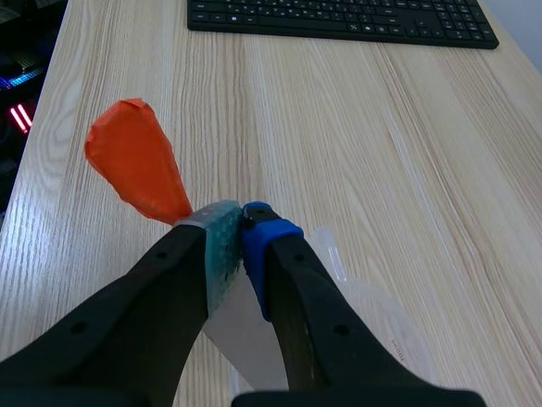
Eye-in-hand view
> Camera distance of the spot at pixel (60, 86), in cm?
Somewhere near 35.7 cm.
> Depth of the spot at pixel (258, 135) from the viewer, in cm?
35.1 cm, roughly.
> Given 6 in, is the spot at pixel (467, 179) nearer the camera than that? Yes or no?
no
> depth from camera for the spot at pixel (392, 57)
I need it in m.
Roughly 0.449 m from the viewpoint.
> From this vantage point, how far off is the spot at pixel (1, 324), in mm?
Maybe 235 mm.
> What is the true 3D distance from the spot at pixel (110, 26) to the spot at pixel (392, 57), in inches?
13.3 in
